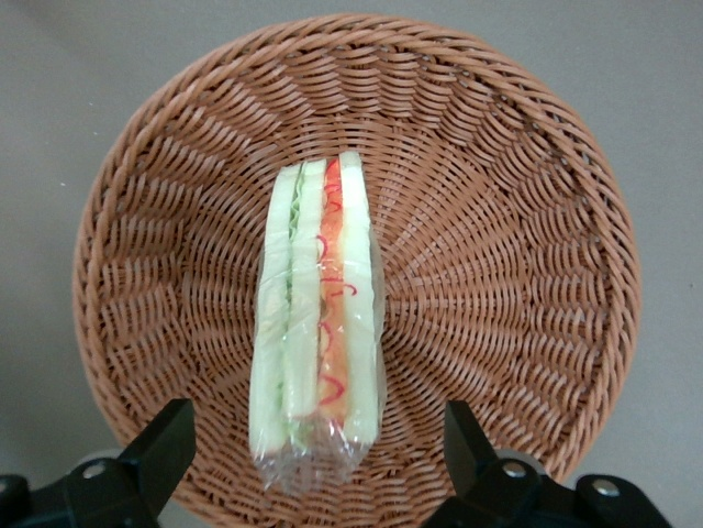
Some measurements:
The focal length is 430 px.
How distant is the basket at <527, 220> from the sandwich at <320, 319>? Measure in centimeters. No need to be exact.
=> 15 centimeters
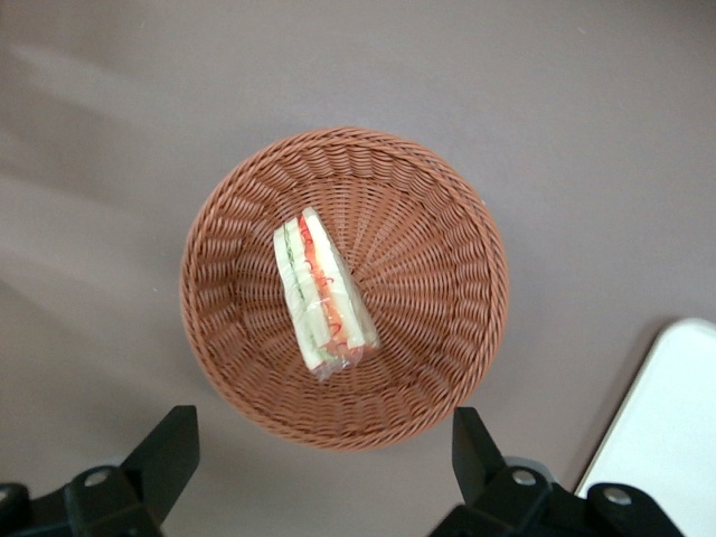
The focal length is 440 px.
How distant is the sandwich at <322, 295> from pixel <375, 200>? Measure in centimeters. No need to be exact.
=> 12 centimeters
